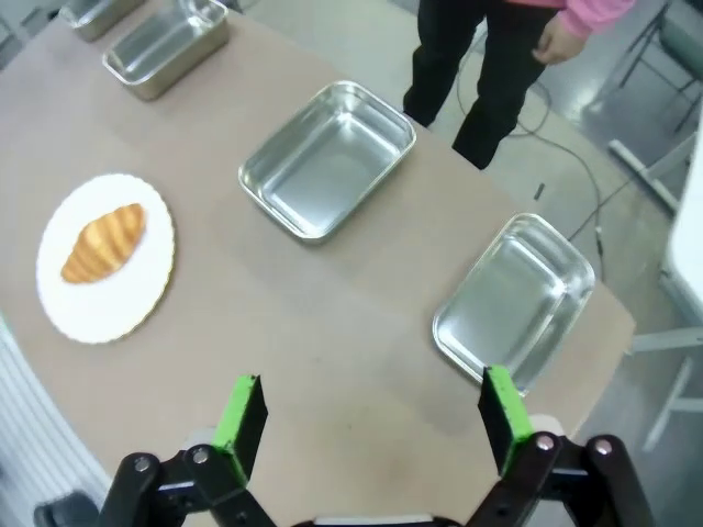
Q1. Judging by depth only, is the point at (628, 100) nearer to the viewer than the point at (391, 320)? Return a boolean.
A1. False

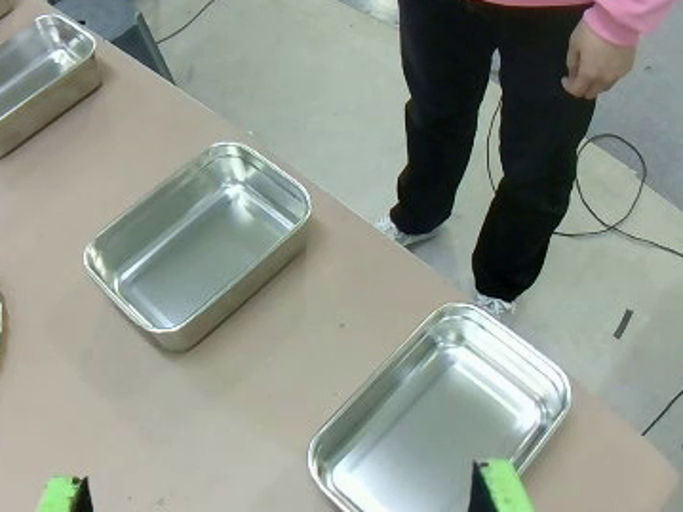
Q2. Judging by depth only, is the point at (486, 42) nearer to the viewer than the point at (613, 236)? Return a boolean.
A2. True

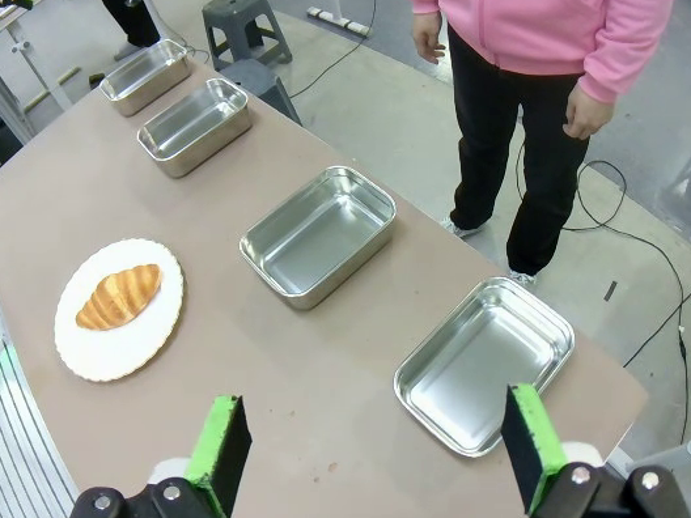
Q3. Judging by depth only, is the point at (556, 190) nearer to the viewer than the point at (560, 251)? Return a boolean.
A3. True

